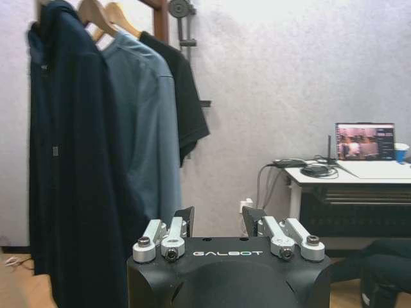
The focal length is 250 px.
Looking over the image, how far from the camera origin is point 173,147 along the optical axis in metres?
0.460

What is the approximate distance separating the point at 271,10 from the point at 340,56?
518 millimetres

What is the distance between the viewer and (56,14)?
360 mm

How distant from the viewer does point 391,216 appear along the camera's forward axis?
5.125 feet

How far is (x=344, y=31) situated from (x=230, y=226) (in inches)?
57.93

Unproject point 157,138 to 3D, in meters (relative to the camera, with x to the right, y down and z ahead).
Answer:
(-0.088, -0.032, 0.454)

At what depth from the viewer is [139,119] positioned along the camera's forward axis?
457 mm

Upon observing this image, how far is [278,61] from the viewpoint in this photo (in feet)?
5.209

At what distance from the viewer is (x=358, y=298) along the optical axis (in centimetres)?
140.0

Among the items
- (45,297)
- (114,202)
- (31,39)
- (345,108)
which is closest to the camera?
(114,202)

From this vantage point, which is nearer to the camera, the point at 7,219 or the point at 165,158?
the point at 165,158

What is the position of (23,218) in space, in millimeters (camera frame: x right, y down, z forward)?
(-1352, 460, 1844)

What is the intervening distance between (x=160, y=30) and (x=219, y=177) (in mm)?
1128

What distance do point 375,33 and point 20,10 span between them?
2205 mm

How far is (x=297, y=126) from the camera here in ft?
5.465

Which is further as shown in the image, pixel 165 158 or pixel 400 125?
pixel 400 125

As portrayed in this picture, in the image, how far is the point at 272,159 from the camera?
171.2 centimetres
